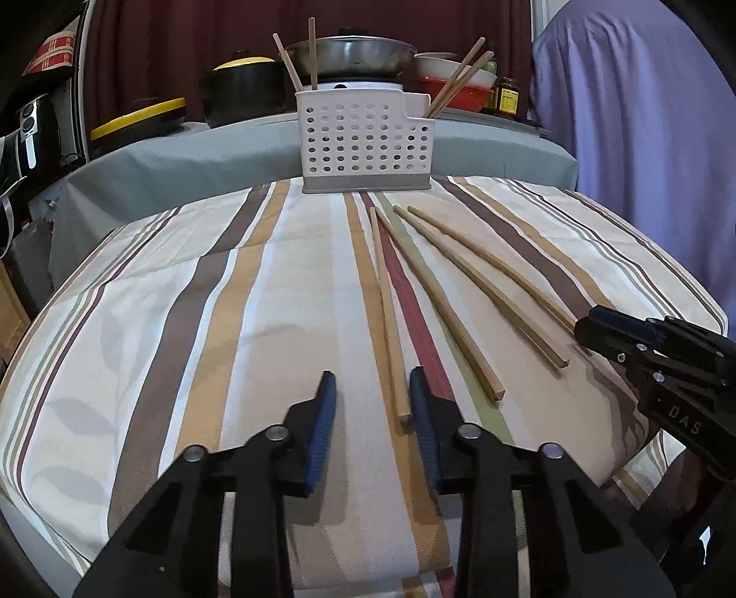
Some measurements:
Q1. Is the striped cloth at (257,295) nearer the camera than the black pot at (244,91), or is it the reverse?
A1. the striped cloth

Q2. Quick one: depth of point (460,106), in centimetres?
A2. 53.8 centimetres

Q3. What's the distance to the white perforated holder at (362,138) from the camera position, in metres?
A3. 0.316 metres

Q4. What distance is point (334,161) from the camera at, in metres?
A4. 0.335 metres

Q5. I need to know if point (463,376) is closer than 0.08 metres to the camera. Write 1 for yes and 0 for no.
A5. 0

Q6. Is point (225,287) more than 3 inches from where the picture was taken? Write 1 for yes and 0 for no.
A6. 1

